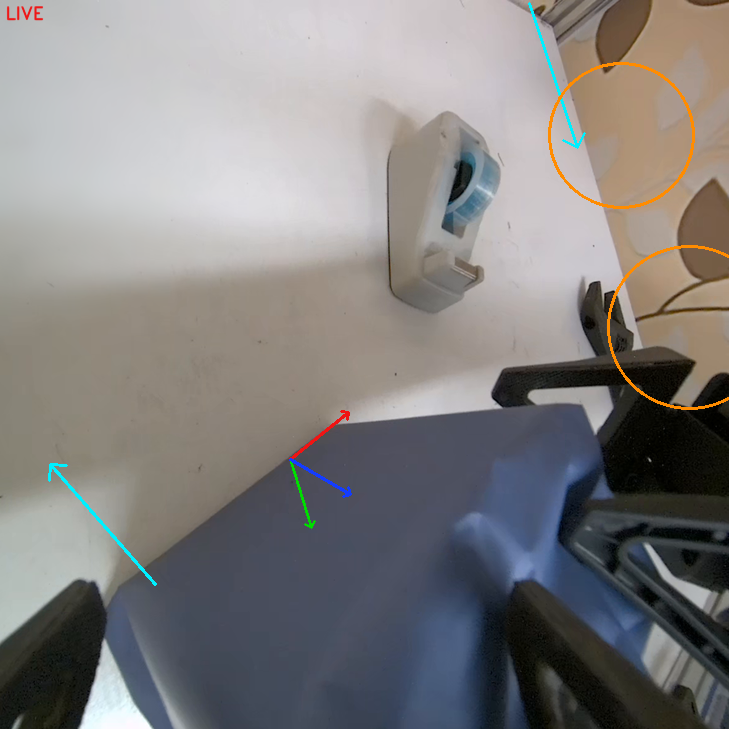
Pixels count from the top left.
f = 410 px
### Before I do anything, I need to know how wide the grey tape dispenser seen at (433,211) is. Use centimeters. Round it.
About 7 cm, judging by the image.

